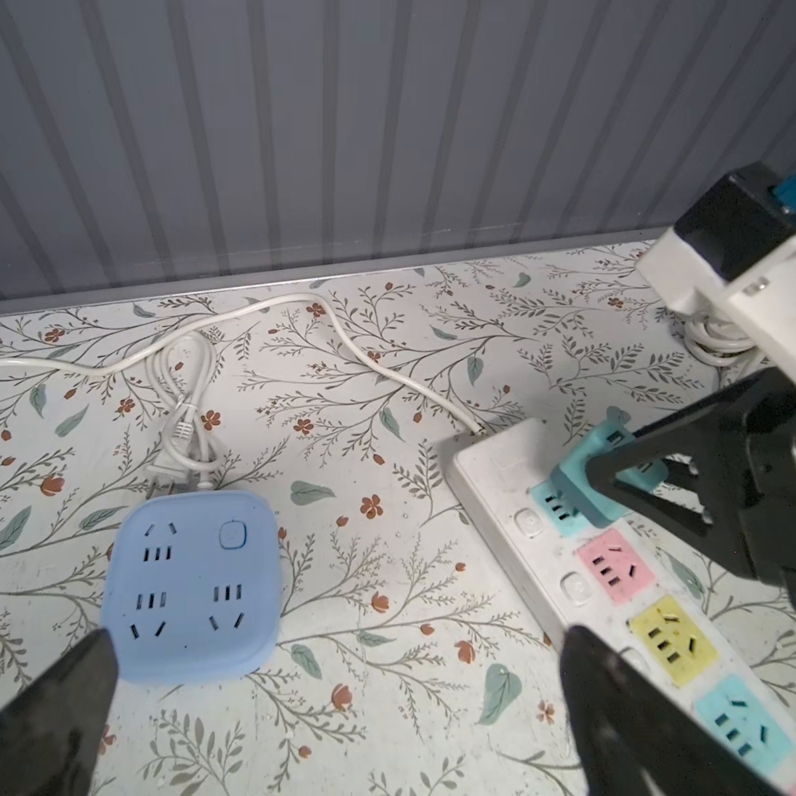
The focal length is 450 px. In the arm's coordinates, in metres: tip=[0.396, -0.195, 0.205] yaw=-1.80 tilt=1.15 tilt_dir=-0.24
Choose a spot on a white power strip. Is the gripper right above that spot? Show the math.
White power strip: pixel (502, 465)
Going straight down, the gripper lands at: (327, 739)
Error right in the image ≈ 0.120 m
Error up in the image ≈ 0.138 m
Image right, in the arm's axes = (cos(yaw), sin(yaw)) = (cos(-1.80), sin(-1.80)) = (-0.227, -0.974)
Image up, in the arm's axes = (-sin(yaw), cos(yaw)) = (0.974, -0.227)
Move = error right × image right + error up × image up = 0.120 × (-0.227, -0.974) + 0.138 × (0.974, -0.227) = (0.107, -0.148) m
Target = tip + move = (0.396, -0.195) + (0.107, -0.148) = (0.503, -0.343) m
Length of the move = √(0.107² + (-0.148)²) = 0.183 m
Lined up (within 0.02 m)? 0.183 ≥ 0.02, so no
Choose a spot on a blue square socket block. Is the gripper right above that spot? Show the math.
Blue square socket block: pixel (192, 595)
Going straight down, the gripper lands at: (327, 739)
Error right in the image ≈ -0.077 m
Error up in the image ≈ 0.060 m
Image right, in the arm's axes = (cos(yaw), sin(yaw)) = (cos(-1.80), sin(-1.80)) = (-0.227, -0.974)
Image up, in the arm's axes = (-sin(yaw), cos(yaw)) = (0.974, -0.227)
Move = error right × image right + error up × image up = -0.077 × (-0.227, -0.974) + 0.060 × (0.974, -0.227) = (0.076, 0.061) m
Target = tip + move = (0.396, -0.195) + (0.076, 0.061) = (0.472, -0.134) m
Length of the move = √(0.076² + 0.061²) = 0.097 m
Lined up (within 0.02 m)? 0.097 ≥ 0.02, so no
